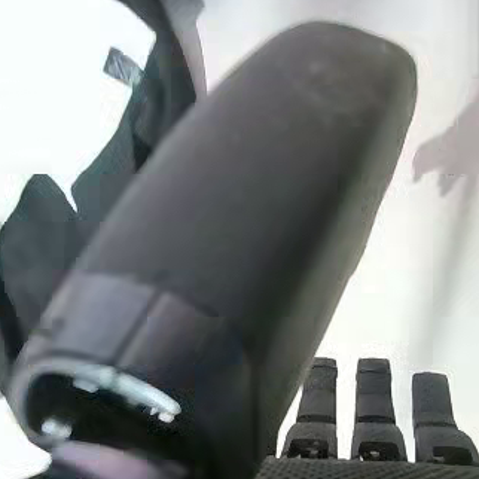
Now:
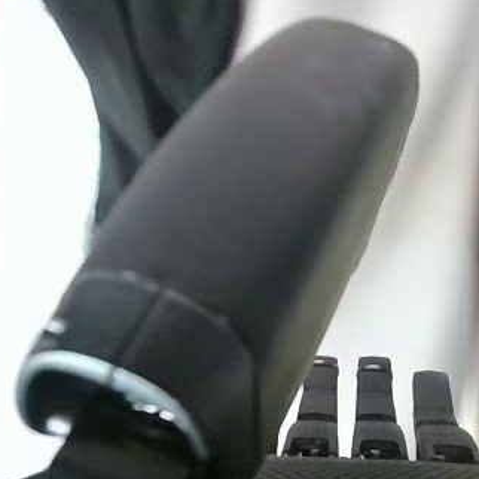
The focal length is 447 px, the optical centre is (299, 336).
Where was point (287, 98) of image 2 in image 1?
moved
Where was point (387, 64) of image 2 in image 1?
on the gripper
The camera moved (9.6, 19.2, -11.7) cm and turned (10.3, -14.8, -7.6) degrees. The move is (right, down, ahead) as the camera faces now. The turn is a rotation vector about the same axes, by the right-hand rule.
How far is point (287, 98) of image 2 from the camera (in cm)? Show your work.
Same point in image 1: it moved, so can't triangulate
Depth ≈ 7.2 cm
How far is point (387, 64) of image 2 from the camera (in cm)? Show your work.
Same point in image 1: it moves with the camera, so can't triangulate
Depth ≈ 8.2 cm
